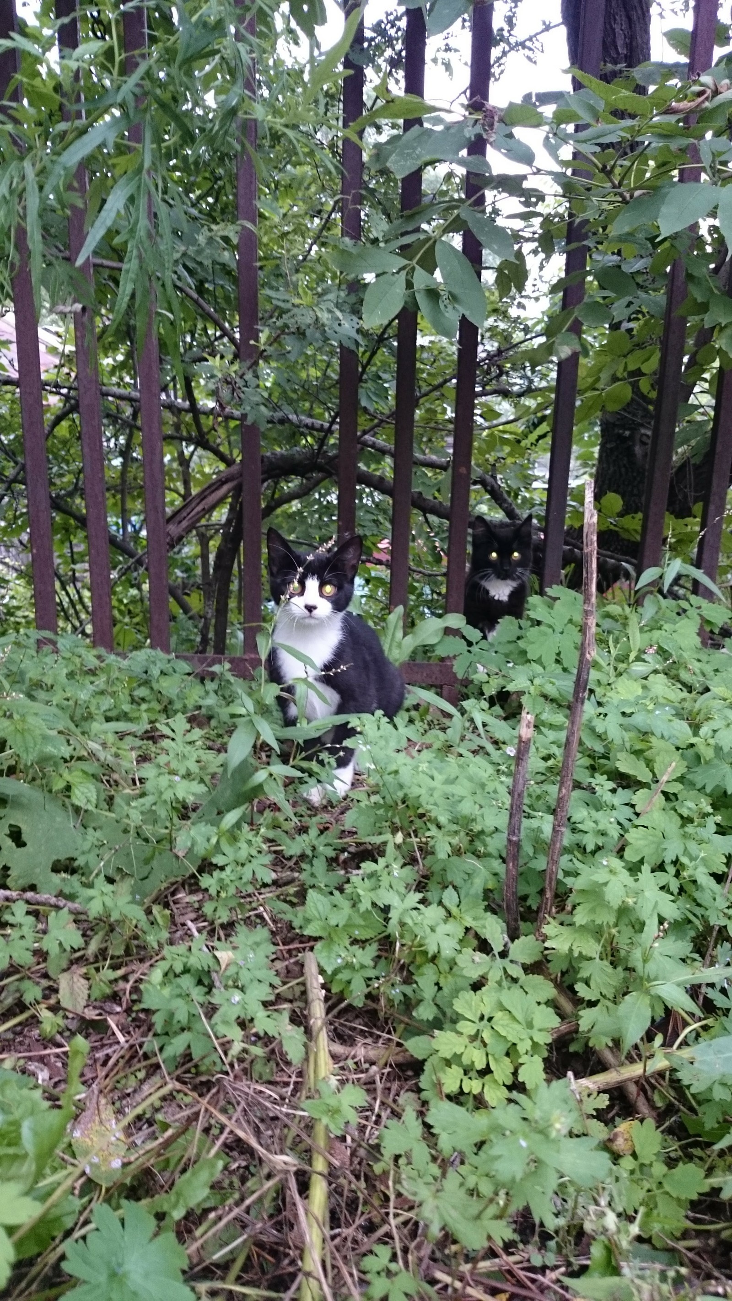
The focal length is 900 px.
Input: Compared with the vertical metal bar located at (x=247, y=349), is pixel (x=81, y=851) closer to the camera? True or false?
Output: true
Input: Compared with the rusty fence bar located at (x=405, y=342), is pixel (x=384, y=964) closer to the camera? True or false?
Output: true
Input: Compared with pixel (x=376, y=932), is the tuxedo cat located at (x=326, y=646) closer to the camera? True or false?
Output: false
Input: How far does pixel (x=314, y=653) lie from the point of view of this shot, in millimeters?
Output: approx. 1092 mm
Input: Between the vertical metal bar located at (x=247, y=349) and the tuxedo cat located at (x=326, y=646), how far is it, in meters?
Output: approx. 0.393 m
